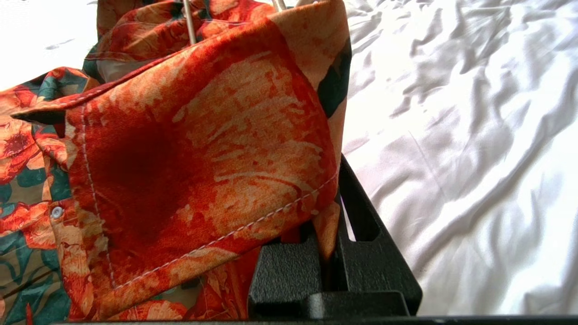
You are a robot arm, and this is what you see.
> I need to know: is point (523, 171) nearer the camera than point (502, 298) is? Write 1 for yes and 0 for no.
0
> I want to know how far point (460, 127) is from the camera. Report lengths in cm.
33 centimeters
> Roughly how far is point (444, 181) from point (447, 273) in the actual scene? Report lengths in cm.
9 centimeters
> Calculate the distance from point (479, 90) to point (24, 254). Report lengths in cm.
54 centimeters
